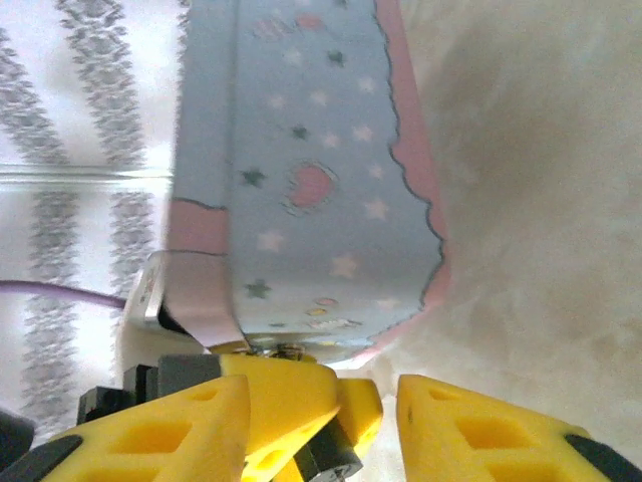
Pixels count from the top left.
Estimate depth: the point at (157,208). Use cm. 82.3 cm
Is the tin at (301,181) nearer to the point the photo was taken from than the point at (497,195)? Yes
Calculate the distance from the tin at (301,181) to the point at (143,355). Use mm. 135 mm
